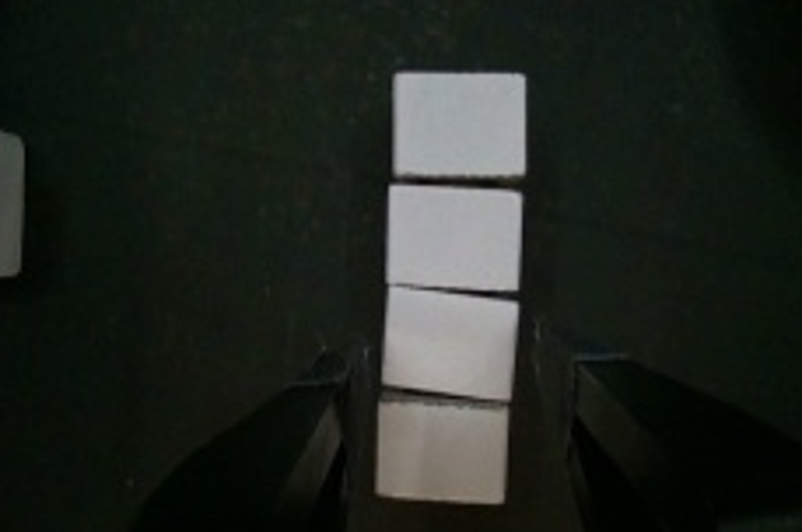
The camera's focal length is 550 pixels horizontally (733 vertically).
what is distance of the thin white stick to the camera
Options: 225 mm | 154 mm
154 mm
What is the length of the thin white stick at its widest or tallest, whichever is longer?
Options: 73 mm | 26 mm | 37 mm | 52 mm
37 mm
